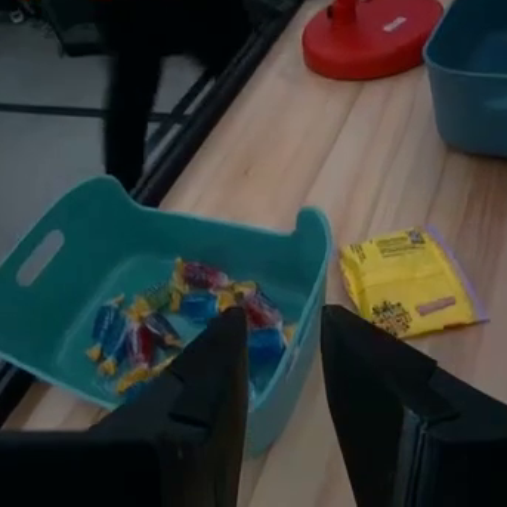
What's the actual width across the yellow packet seen at (410, 290)? No need to be exact.
7 centimetres
Find the distance between the yellow packet seen at (410, 290) and the camera. No need to be exact.
30 centimetres
